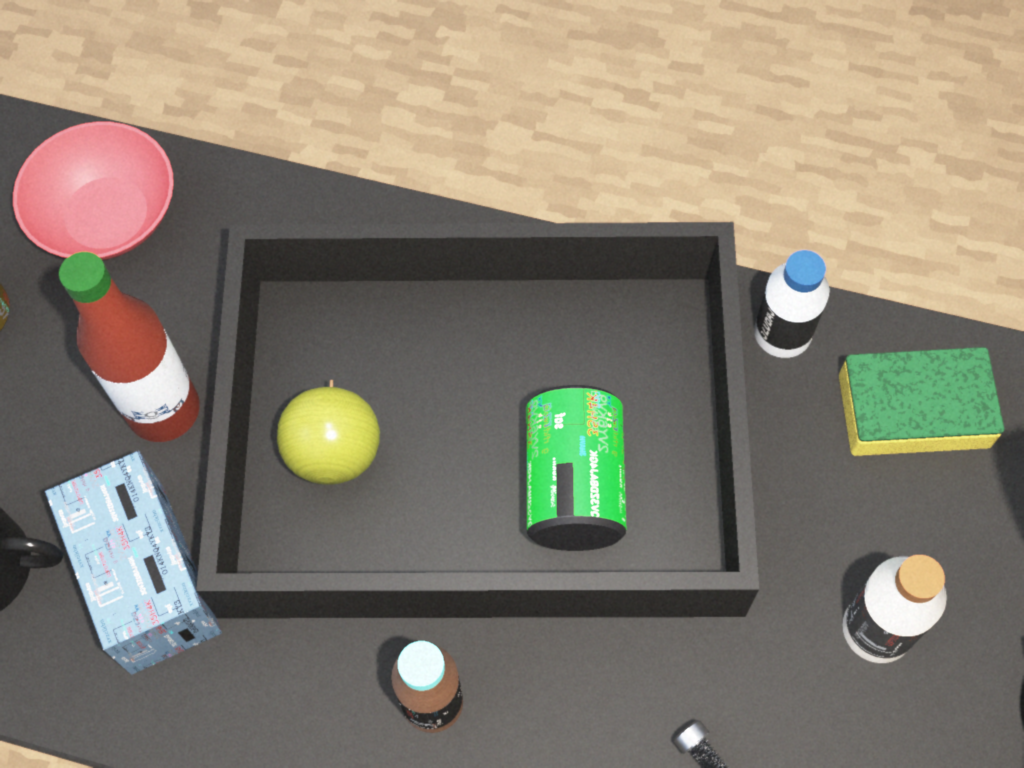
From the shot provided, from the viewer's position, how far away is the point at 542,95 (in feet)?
6.702

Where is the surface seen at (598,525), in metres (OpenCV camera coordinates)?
(0.063, 0.103, 1.063)

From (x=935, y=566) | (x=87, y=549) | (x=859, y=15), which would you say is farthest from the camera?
(x=859, y=15)

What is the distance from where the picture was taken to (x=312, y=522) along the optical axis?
1.136m

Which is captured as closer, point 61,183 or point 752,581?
point 752,581

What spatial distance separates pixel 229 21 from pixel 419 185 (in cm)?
39.5

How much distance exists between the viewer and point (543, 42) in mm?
2080

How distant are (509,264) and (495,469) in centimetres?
17.1

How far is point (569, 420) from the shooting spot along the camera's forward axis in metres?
1.088

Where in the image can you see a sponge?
(920,401)

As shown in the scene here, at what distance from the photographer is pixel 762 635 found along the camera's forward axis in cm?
109.8

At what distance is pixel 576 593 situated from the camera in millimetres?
1045

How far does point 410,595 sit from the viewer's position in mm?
1050

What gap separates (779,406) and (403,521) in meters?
0.314

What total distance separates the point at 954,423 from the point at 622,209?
2.956 ft

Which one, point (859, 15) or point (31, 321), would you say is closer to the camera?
point (31, 321)

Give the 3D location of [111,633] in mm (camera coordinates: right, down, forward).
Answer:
(-281, 175, 1025)

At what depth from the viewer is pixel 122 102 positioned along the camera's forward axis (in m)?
2.048
